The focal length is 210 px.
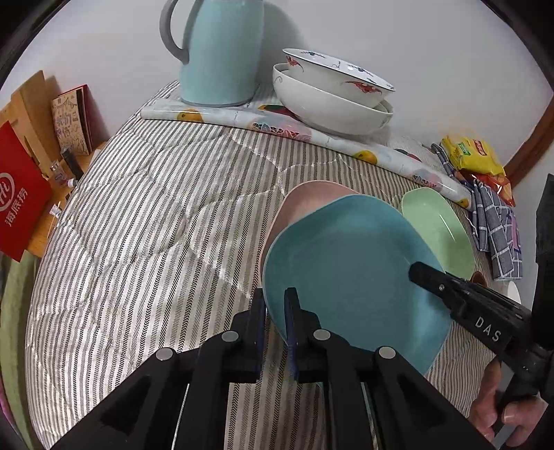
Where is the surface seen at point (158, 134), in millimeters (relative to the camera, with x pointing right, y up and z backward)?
(-153, 141, -228)

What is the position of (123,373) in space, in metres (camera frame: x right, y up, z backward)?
(-0.119, -0.105, -0.112)

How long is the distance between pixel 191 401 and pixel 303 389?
12.5 centimetres

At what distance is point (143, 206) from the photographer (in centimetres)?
18.1

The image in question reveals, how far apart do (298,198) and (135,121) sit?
0.915 feet

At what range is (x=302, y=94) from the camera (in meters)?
0.212

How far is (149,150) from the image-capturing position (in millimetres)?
215

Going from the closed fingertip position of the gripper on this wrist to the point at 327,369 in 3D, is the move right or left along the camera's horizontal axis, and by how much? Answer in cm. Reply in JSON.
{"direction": "right", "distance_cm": 1.8}

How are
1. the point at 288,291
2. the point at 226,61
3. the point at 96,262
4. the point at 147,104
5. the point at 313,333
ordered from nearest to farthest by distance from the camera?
the point at 313,333, the point at 288,291, the point at 96,262, the point at 226,61, the point at 147,104

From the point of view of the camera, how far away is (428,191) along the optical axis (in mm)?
242

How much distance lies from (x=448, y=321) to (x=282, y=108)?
0.355 metres

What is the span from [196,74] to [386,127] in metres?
0.382

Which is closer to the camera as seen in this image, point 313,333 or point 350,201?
point 313,333

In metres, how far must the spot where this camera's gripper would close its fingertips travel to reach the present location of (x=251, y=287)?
0.043

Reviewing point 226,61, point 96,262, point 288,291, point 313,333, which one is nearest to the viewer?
point 313,333

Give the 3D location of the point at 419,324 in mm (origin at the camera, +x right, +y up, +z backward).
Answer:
(123, -71, -140)

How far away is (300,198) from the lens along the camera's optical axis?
0.189 metres

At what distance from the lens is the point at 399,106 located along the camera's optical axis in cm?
33.9

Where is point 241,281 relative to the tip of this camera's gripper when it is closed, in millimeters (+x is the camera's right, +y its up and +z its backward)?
(-26, 2, -38)

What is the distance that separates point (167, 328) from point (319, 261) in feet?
0.424

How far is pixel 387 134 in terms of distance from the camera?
0.345 meters

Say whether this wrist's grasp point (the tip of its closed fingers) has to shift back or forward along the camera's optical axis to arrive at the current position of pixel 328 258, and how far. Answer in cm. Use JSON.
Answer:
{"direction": "forward", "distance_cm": 3.2}

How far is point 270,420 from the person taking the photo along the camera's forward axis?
0.393 ft

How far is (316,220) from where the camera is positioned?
0.511ft

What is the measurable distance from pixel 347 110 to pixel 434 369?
0.320 m

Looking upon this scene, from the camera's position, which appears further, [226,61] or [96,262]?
[226,61]

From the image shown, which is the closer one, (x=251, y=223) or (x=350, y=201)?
(x=350, y=201)
